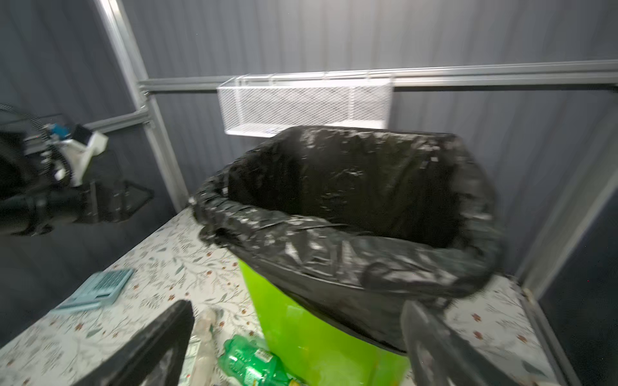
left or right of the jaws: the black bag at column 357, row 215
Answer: The black bag at column 357, row 215? right.
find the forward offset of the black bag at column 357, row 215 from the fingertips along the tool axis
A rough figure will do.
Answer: The black bag at column 357, row 215: 34cm.
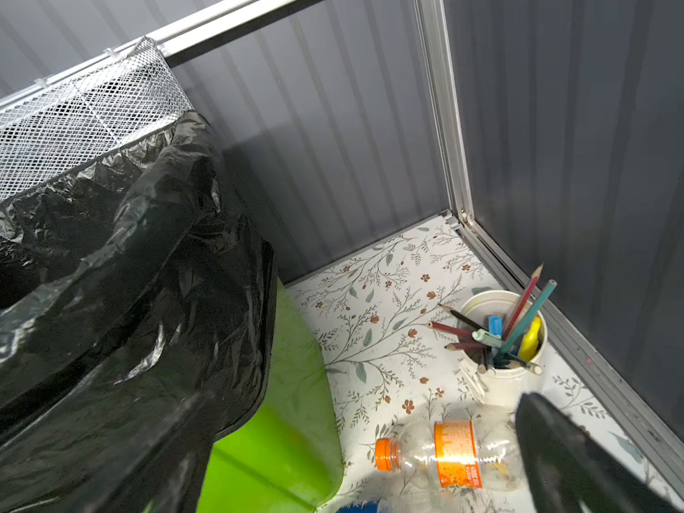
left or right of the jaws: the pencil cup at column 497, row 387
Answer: The pencil cup at column 497, row 387? right.
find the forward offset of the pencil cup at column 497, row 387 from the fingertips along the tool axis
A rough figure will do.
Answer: The pencil cup at column 497, row 387: 16cm.
